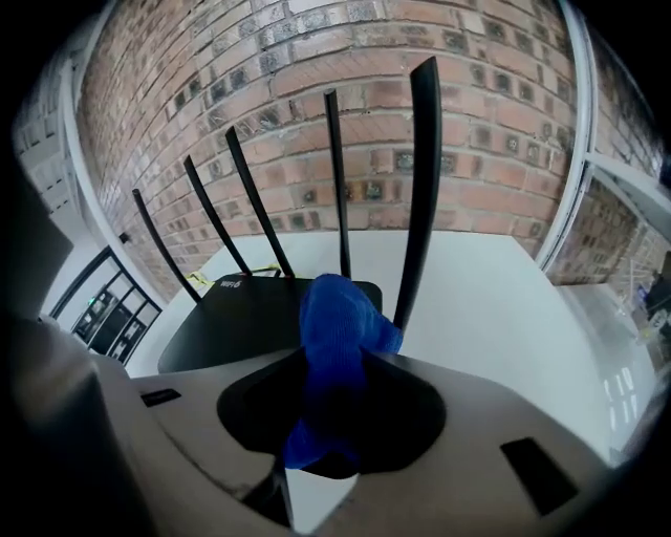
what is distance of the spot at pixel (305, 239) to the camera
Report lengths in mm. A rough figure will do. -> 381 mm.
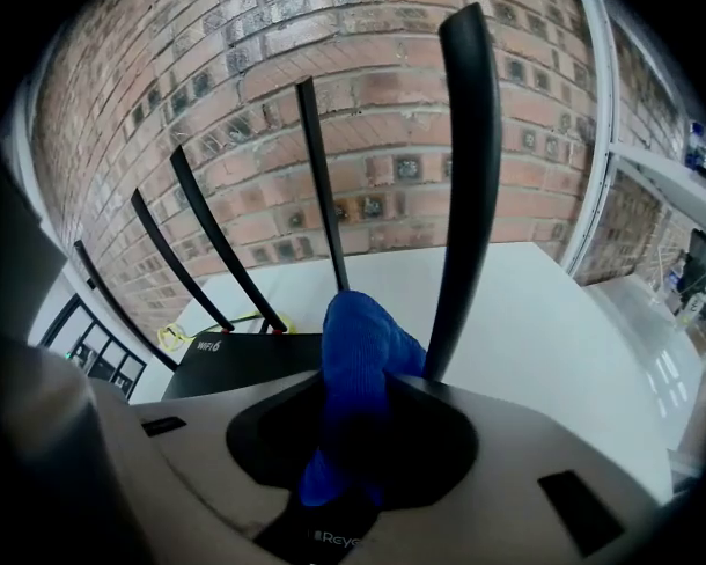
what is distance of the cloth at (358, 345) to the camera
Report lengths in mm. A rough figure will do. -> 94 mm.
